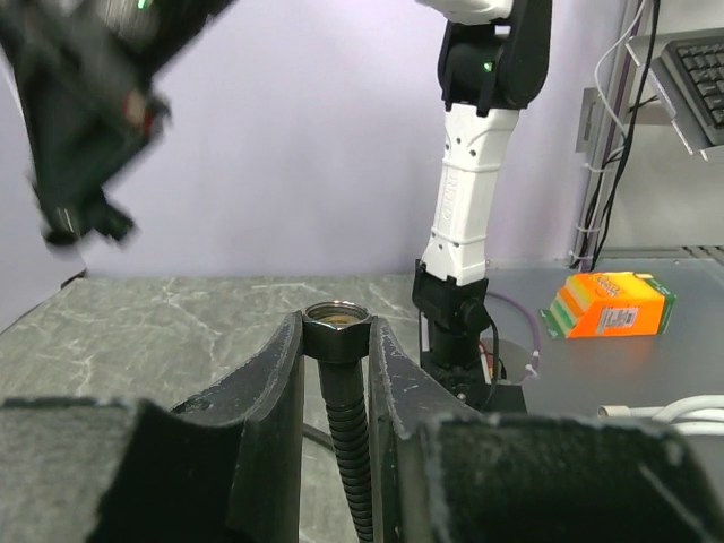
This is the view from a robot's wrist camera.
> At what distance from the camera does the spot at [220, 283] appear? In cm, please. No need to be exact.
86 cm
> Depth estimate for the spot at [98, 373], please. In cm, please. No need to be exact.
65 cm
> What's the depth to the spot at [539, 431]? In cm, please. No need to be exact.
3 cm
> Now find how far the spot at [539, 431] is from the spot at [224, 264]. In cm, please. No need to be exact.
93 cm
> Need depth of the spot at [39, 472] from the camera. In cm, please. No need to be exact.
3 cm
> Length of the straight line joining the spot at [98, 373] and the spot at [102, 328]? In cm, please. No need to be exact.
13 cm
> distance from camera to the spot at [224, 264]? In cm, please. No need to be exact.
91 cm
